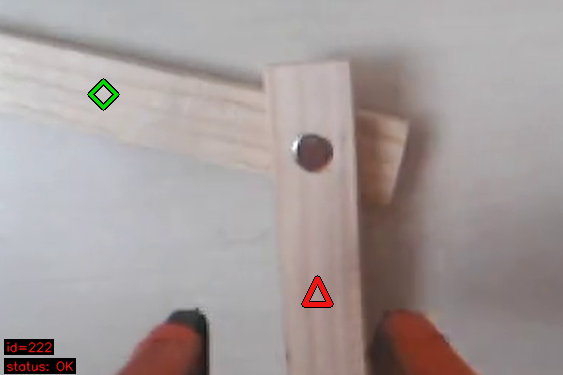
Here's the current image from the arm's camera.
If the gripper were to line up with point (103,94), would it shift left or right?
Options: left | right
left
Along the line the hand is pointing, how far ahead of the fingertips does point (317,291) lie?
2.6 cm
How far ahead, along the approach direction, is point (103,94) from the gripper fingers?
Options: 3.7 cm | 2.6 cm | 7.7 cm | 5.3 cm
5.3 cm
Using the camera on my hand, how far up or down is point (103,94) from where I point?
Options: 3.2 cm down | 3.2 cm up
3.2 cm up
